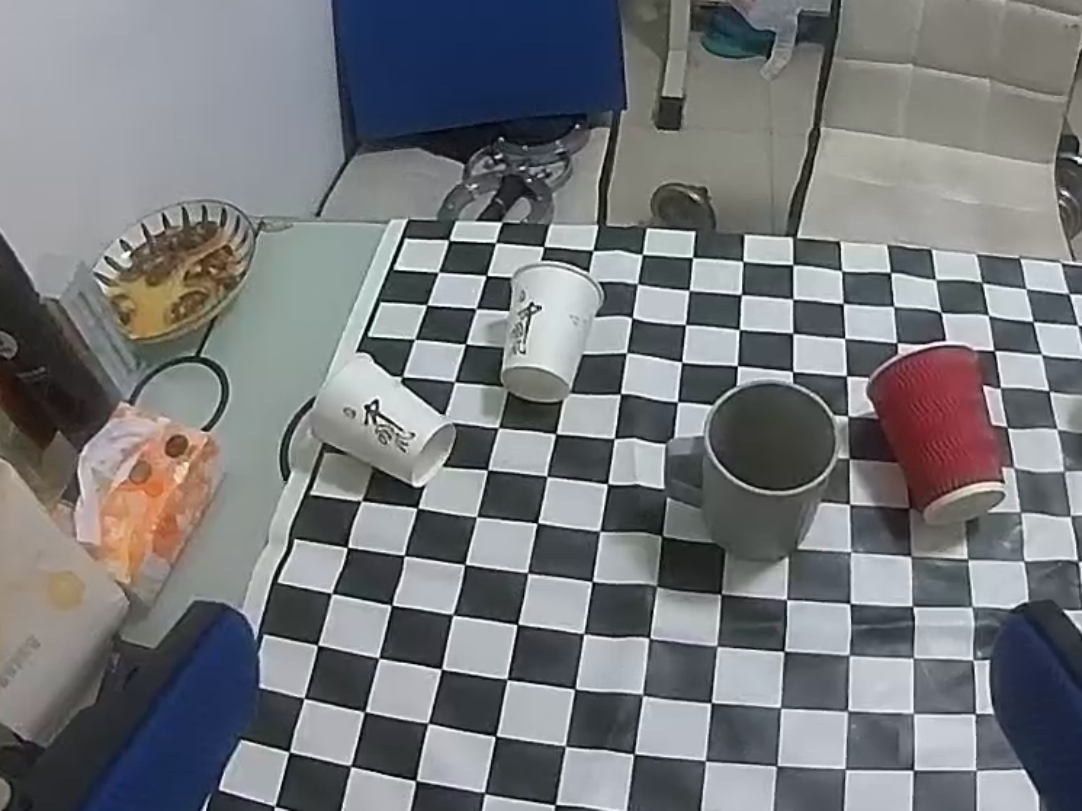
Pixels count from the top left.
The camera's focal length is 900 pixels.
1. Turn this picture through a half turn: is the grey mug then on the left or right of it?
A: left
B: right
A
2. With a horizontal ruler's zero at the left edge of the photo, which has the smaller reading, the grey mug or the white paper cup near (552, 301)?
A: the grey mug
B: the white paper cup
B
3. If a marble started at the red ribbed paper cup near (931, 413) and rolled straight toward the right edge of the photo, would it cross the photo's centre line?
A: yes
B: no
B
